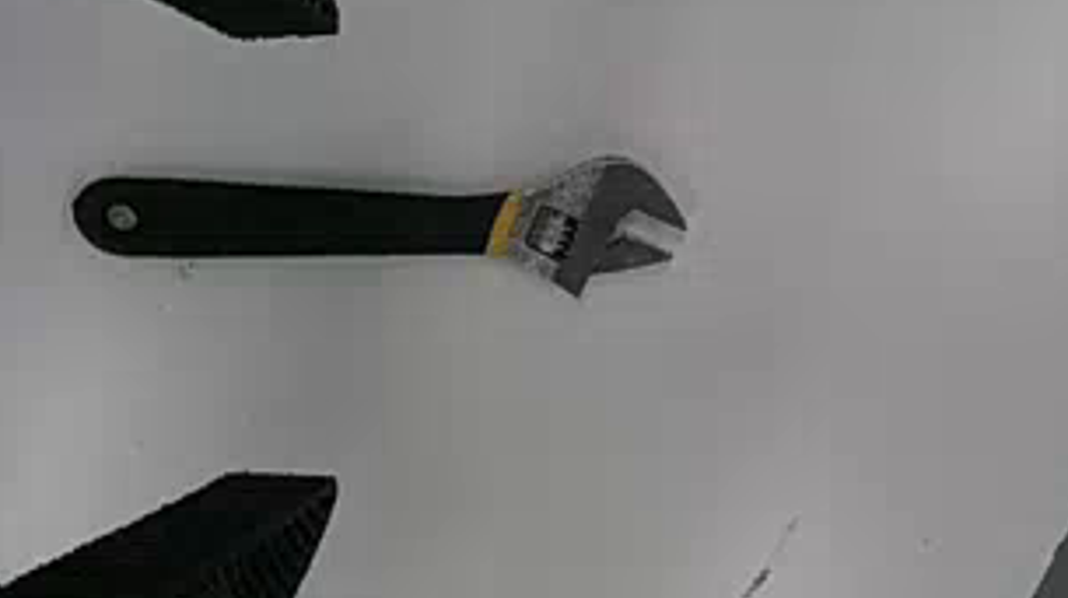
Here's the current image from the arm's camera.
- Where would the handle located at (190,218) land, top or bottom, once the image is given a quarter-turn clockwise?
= top
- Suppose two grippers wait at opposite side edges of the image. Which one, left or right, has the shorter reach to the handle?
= left
